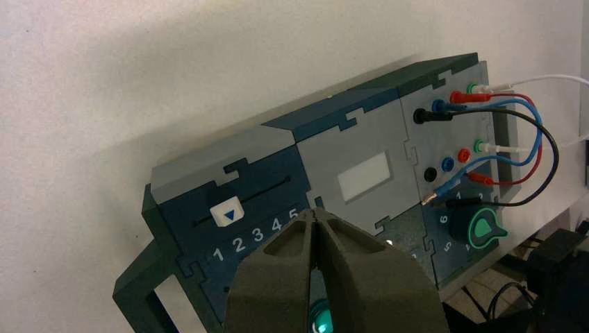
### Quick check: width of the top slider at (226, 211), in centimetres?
2.0 centimetres.

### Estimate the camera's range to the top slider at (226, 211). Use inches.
7.8 inches.

